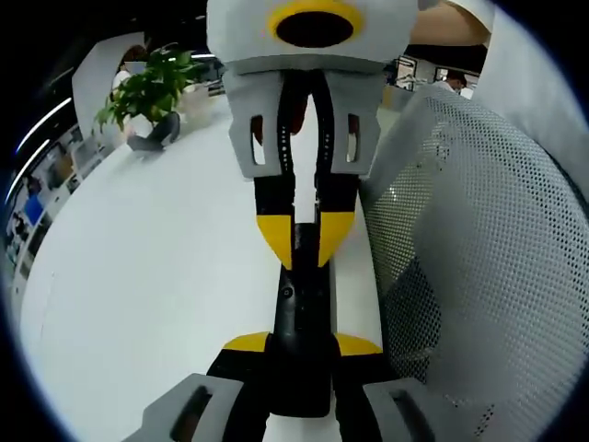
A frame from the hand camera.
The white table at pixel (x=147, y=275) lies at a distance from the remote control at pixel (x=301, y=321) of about 17.4 centimetres.
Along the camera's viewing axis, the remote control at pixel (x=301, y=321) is 12.0 centimetres out.
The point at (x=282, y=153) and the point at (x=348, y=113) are 4.3 centimetres apart.
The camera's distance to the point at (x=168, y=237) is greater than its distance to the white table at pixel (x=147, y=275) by 3.4 centimetres.
